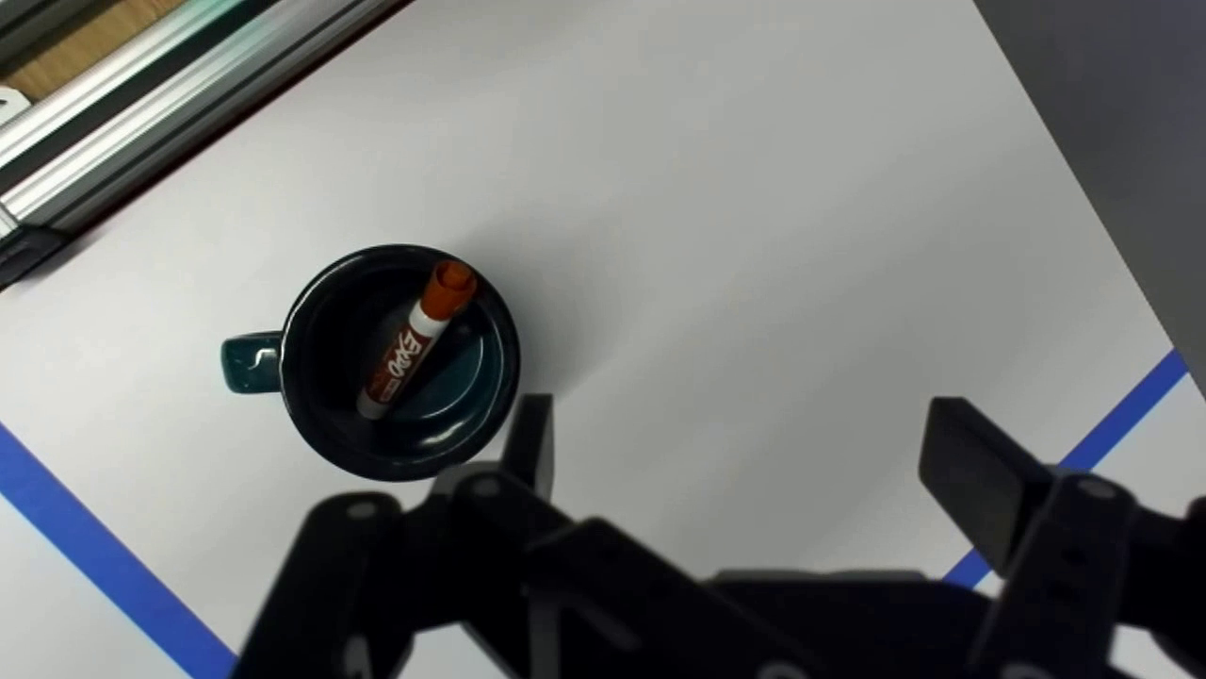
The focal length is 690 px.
Prompt: So how far away from us is the marker located at (414, 344) in this picture?
Response: 31.7cm.

Prompt: How wide is the mug handle located at (253, 363) where the fingers would close on it?
Response: 2.4cm.

